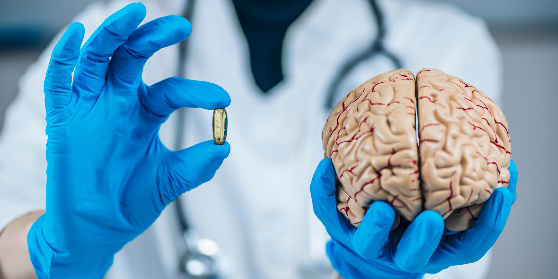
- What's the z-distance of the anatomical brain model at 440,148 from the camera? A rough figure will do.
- Approx. 22 centimetres
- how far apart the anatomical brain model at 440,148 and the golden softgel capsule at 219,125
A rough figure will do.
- Approx. 16 centimetres
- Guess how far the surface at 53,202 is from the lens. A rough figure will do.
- Approx. 27 centimetres
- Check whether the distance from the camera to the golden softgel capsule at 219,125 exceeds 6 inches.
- Yep
